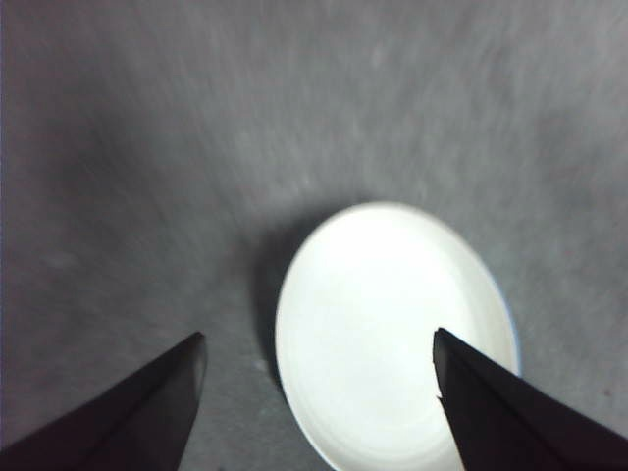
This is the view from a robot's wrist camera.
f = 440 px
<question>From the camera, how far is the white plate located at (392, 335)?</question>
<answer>Estimated at 34.3 cm.</answer>
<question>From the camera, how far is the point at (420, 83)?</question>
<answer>Estimated at 44.0 cm.</answer>
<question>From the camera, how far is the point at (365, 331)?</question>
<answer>Estimated at 33.6 cm.</answer>
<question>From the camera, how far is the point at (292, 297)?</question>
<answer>Estimated at 31.5 cm.</answer>
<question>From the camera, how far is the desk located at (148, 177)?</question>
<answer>Estimated at 32.2 cm.</answer>
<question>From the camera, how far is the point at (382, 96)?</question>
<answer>Estimated at 41.9 cm.</answer>
